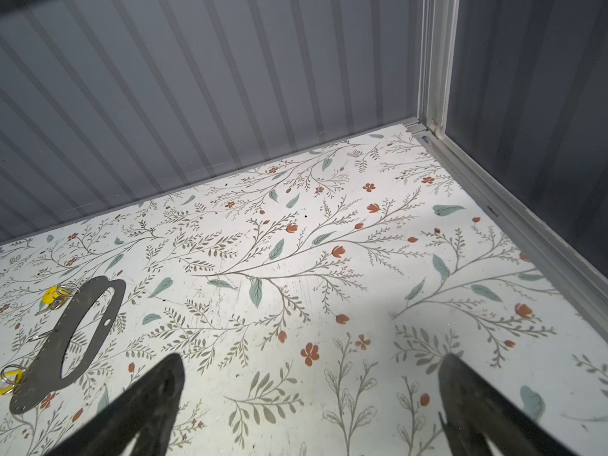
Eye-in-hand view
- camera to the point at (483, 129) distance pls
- 35.1 cm.
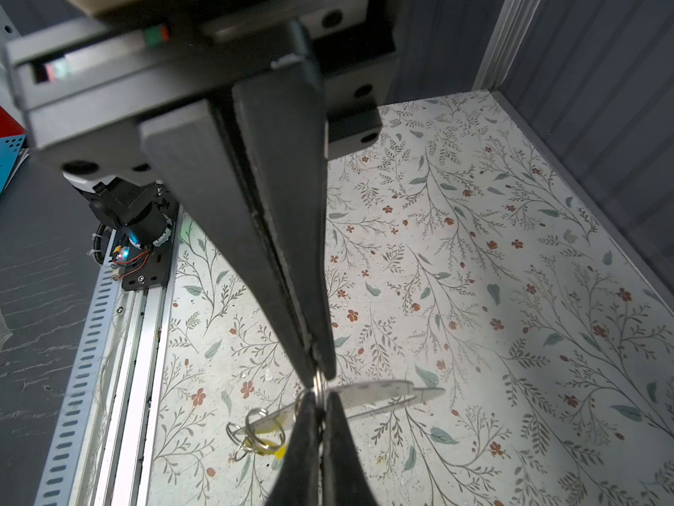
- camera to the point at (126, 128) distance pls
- 6.4 cm.
